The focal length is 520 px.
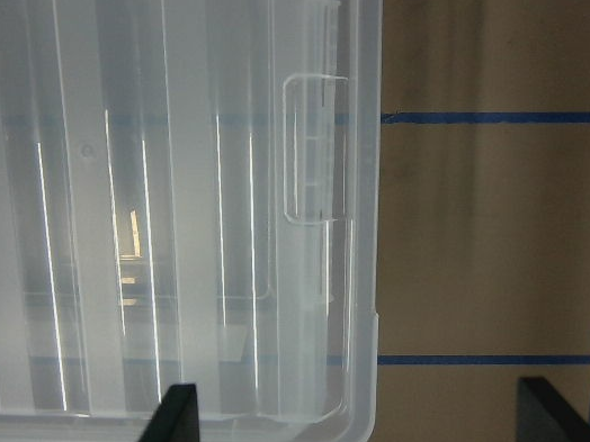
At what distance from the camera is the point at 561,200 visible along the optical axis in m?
0.479

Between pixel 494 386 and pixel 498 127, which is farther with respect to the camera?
pixel 494 386

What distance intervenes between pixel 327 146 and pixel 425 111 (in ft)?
0.571

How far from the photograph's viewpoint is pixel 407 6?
1.456 ft

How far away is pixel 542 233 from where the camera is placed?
48.7 centimetres

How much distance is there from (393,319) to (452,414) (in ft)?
0.398

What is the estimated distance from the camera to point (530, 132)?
18.31 inches

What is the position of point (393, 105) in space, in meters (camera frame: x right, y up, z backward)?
(0.088, 0.104, -0.464)

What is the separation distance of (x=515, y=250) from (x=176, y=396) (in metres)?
0.427

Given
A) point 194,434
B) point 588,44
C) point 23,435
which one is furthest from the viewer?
point 588,44

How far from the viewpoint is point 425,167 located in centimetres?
47.6

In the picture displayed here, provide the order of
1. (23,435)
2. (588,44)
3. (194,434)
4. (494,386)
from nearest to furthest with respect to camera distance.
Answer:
(194,434)
(23,435)
(588,44)
(494,386)

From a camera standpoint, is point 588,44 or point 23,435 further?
point 588,44

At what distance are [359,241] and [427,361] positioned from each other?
25.6 centimetres

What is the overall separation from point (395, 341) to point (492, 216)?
154 mm

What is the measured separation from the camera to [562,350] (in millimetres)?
515

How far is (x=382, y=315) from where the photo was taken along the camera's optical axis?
0.513m

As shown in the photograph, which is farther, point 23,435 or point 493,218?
point 493,218

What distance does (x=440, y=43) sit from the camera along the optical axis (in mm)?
450

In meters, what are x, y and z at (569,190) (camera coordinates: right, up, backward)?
(0.255, 0.028, -0.476)

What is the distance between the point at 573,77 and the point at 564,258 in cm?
16.9

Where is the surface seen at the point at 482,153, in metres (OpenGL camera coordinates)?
(0.171, 0.062, -0.472)

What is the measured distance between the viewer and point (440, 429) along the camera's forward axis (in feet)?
1.772
